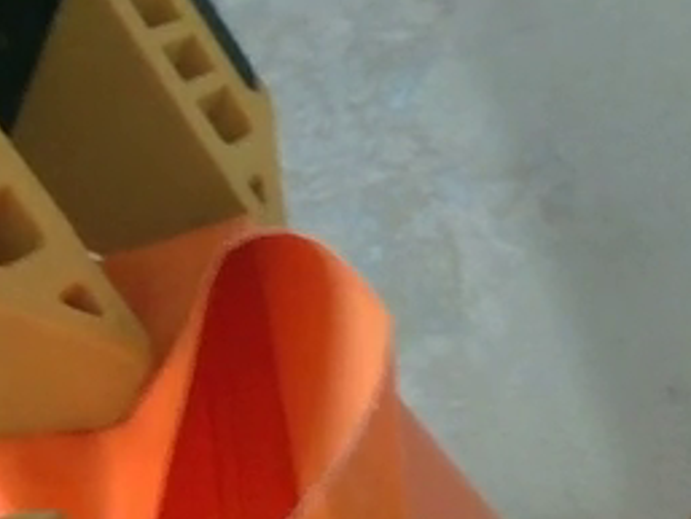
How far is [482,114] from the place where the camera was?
0.36 m

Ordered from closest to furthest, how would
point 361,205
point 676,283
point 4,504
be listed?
point 4,504 → point 676,283 → point 361,205

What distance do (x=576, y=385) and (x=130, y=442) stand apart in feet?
0.55

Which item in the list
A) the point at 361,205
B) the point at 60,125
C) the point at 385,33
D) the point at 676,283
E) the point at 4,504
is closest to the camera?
the point at 4,504

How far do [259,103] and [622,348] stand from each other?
14.2 centimetres

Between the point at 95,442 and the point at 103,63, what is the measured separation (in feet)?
0.22

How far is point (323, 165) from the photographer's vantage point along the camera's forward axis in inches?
14.82

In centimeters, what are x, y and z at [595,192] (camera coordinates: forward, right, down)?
(31.8, 7.6, -2.1)

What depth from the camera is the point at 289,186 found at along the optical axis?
1.242 ft

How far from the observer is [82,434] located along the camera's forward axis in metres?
0.15

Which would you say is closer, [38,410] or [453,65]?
[38,410]

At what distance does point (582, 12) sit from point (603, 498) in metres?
0.17

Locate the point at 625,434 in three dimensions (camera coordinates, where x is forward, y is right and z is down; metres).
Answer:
(0.275, 0.072, 0.045)

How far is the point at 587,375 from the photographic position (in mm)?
289

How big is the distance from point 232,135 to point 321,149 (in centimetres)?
19.4

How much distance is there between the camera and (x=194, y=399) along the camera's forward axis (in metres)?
0.15

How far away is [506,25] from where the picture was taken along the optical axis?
374mm

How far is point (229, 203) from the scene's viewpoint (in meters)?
0.18

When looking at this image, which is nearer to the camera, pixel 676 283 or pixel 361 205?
pixel 676 283

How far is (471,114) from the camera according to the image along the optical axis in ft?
1.18

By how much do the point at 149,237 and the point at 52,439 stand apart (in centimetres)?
4.9

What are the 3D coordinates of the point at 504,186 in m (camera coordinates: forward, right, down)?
(0.336, 0.051, -0.023)

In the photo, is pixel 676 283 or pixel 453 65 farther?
pixel 453 65
